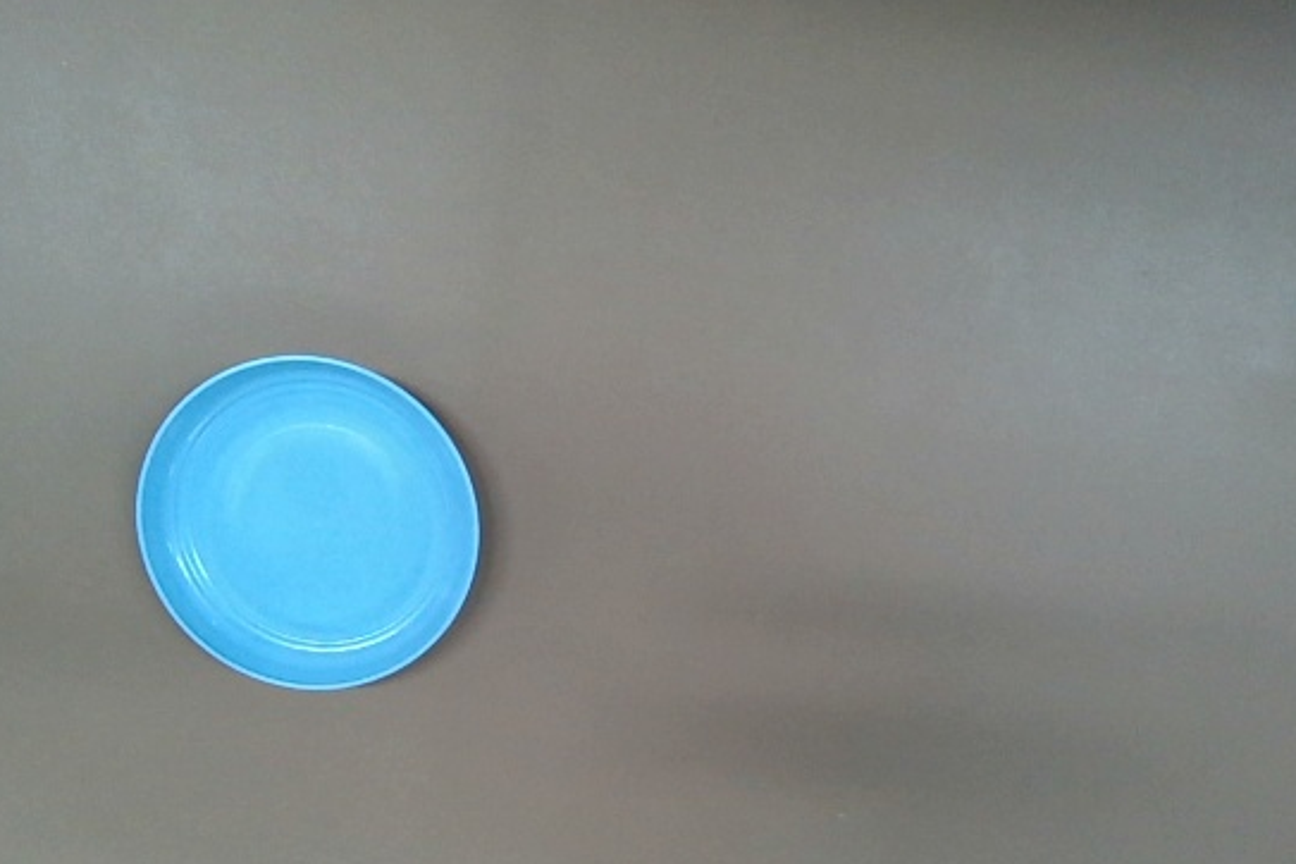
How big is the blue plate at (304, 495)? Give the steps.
True size ≈ 19.9 cm
Edge pixels: (139, 522), (478, 522)
Size in pixels = 478 − 139 = 339 px
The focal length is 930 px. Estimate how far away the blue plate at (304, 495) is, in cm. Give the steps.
Depth = focal length × true size / size in pixels = 930 × 19.9 / 339 = 54.6 cm
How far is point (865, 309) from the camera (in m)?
0.54
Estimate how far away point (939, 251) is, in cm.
53.7
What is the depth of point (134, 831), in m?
0.60
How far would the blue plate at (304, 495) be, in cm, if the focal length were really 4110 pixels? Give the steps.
Depth = focal length × true size / size in pixels = 4110 × 19.9 / 339 = 241.3 cm
